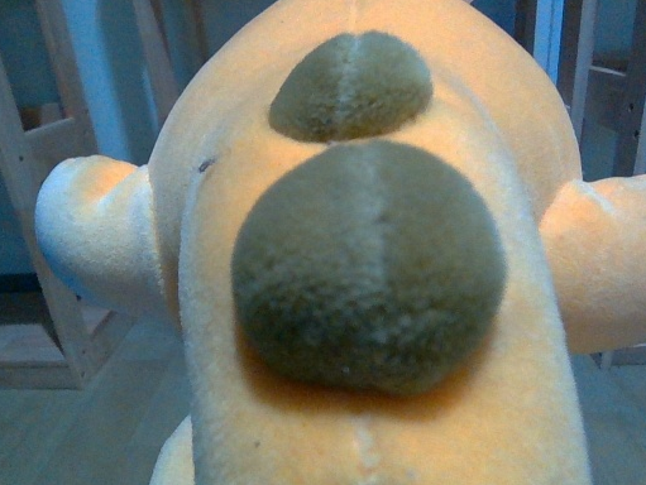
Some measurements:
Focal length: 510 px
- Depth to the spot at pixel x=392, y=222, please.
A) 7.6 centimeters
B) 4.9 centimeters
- B
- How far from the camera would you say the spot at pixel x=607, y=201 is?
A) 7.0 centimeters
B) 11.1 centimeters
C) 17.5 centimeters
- B
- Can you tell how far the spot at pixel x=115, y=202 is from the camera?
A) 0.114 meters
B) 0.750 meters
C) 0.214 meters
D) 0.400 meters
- A
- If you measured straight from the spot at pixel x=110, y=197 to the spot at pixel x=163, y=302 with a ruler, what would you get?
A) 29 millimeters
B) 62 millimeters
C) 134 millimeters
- A
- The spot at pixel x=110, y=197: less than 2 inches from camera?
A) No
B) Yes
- A
